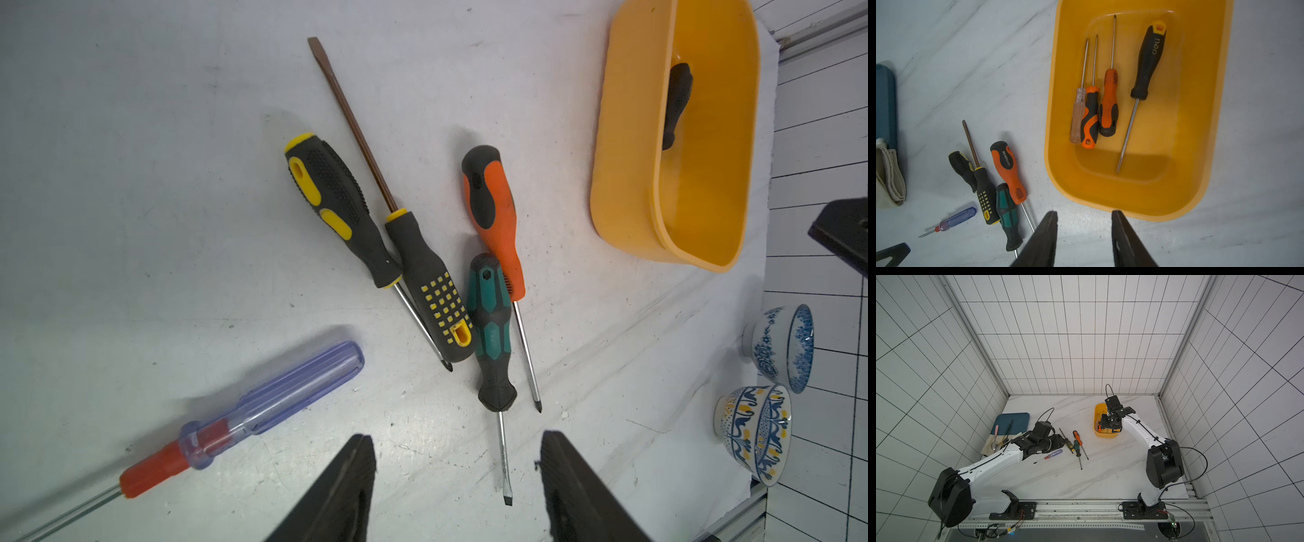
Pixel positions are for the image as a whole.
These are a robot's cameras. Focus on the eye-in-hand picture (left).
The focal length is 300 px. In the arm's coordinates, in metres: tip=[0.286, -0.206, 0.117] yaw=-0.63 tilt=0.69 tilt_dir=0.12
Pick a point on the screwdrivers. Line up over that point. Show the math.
Screwdrivers: at (337, 206)
Spot straight below the gripper: (365, 365)
Offset right in the picture ~ -0.016 m
Offset up in the picture ~ 0.080 m
Picture right, in the arm's axes = (cos(yaw), sin(yaw)) = (cos(-0.63), sin(-0.63)) = (0.808, -0.589)
Picture up, in the arm's axes = (-sin(yaw), cos(yaw)) = (0.589, 0.808)
Move = offset right * picture right + offset up * picture up = -0.016 * (0.808, -0.589) + 0.080 * (0.589, 0.808) = (0.034, 0.074) m
Goal = tip + move = (0.286, -0.206) + (0.034, 0.074) = (0.320, -0.132) m
Length of the move = sqrt(0.034**2 + 0.074**2) = 0.081 m
Lined up already (within 0.02 m)? 0.081 >= 0.02, so no
